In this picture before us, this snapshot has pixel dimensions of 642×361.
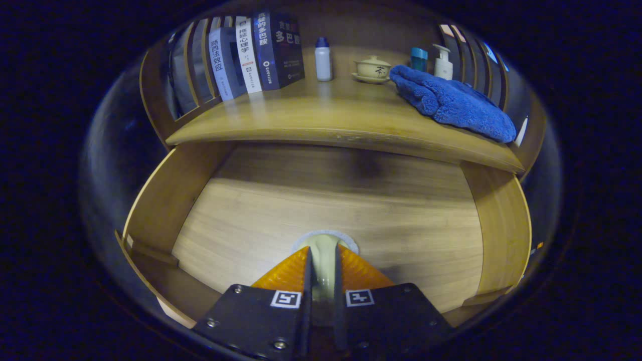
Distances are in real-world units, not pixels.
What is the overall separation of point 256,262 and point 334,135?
17.8cm

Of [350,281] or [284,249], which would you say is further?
[284,249]

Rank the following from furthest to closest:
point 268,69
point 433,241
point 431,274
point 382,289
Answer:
point 268,69 > point 433,241 > point 431,274 > point 382,289

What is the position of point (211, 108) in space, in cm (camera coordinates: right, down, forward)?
(-22.4, -17.8, 22.8)

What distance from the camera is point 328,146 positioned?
29.4 cm

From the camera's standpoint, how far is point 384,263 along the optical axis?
0.156 m

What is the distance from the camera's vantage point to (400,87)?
0.182 m

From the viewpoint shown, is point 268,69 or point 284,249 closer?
point 284,249

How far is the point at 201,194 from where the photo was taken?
239 millimetres

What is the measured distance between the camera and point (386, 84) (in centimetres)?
25.8

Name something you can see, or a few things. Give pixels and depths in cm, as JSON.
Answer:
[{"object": "table", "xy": [321, 118], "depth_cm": 13.8}, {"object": "open drawer", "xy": [321, 210], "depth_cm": 21.0}]

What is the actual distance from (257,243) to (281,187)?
10.2cm

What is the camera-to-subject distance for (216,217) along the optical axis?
0.681 ft

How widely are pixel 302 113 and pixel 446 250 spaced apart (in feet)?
0.830

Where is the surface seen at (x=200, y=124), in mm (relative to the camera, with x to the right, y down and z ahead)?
(-184, -107, 173)

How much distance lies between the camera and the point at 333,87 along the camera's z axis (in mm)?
230

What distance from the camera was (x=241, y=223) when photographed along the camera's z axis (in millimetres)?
200

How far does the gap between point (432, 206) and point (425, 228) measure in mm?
45
